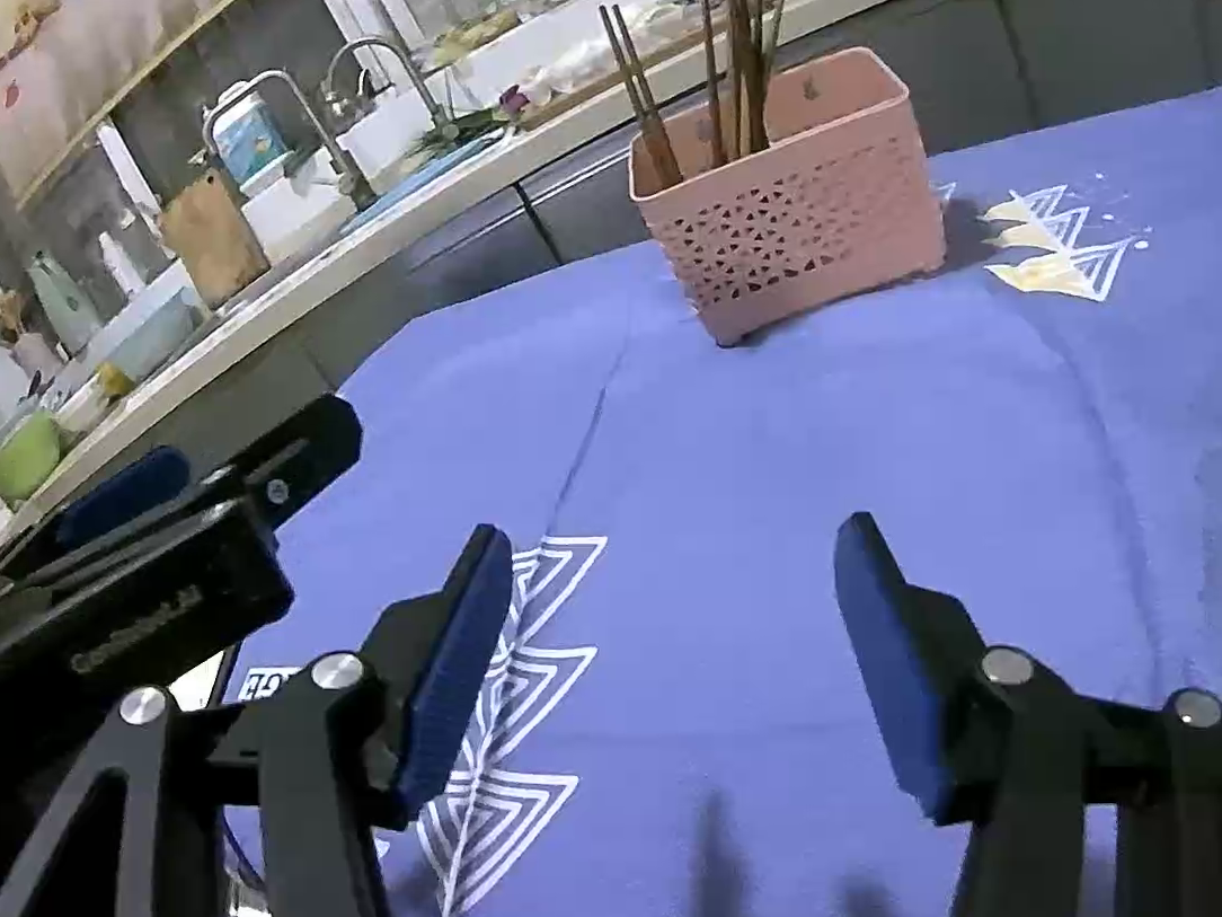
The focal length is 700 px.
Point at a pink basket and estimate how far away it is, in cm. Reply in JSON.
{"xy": [806, 222], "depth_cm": 37.2}
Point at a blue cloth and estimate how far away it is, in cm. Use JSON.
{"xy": [1169, 482], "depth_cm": 20.6}
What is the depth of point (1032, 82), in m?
0.896
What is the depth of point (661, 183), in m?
0.430
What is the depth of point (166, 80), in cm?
118.0
